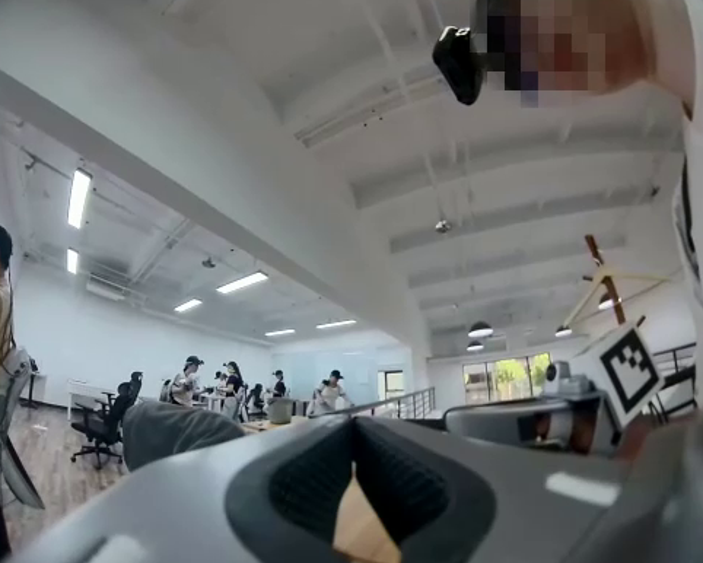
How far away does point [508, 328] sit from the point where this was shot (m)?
about 5.89 m

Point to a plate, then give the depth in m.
not found

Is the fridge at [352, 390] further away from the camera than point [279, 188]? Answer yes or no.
no fridge in this image

